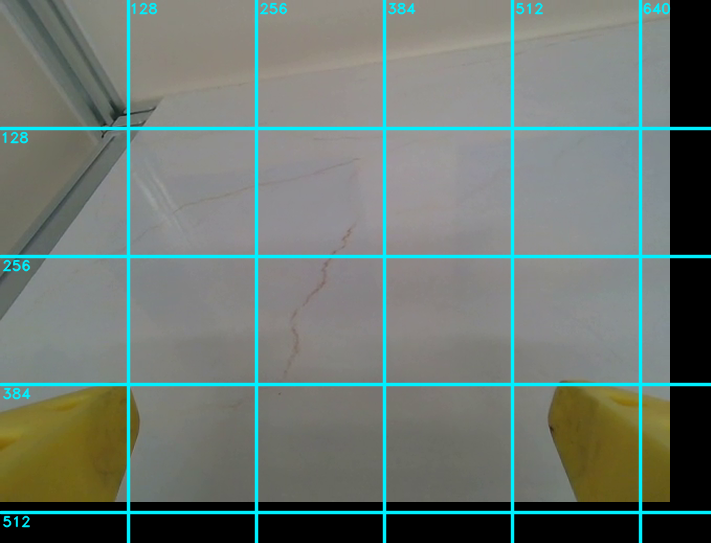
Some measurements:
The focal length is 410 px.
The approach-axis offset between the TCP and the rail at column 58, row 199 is 27.4 cm.
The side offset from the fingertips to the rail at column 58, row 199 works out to 24.9 cm to the left.
